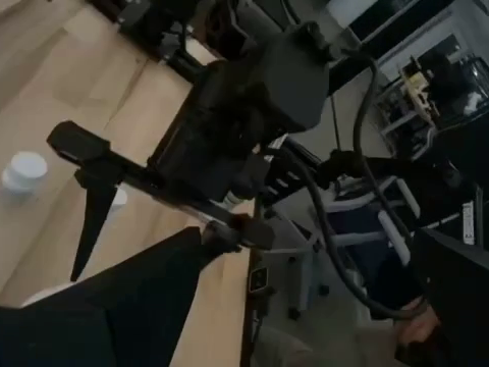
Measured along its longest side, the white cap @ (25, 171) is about 5cm.
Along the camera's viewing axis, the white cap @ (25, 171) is 35cm out.
